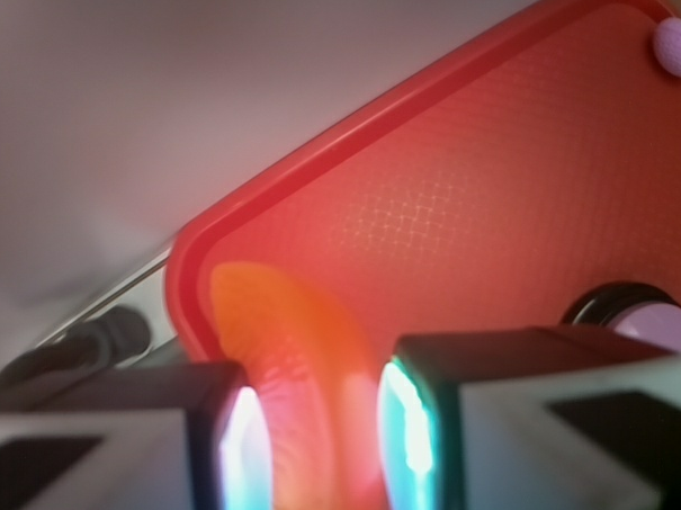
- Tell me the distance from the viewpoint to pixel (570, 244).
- ~228mm.
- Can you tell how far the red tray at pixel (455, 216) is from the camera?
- ~231mm.
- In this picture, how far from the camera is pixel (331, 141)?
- ~230mm.
